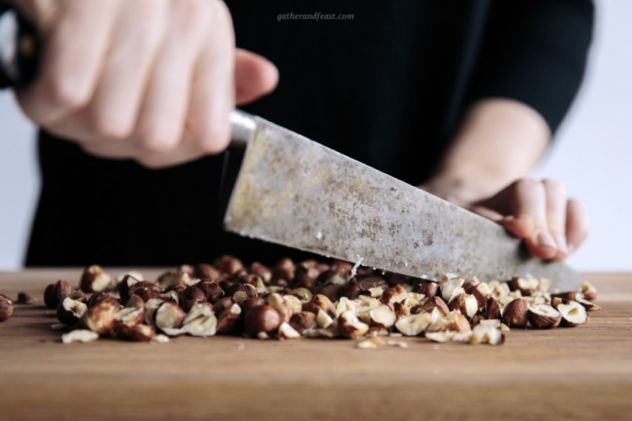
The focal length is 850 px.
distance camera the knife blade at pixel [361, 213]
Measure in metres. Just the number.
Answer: 0.454
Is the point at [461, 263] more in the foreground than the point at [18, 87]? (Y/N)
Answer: N
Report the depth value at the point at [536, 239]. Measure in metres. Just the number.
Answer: 0.531
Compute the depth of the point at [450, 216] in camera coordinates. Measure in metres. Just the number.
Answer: 0.486
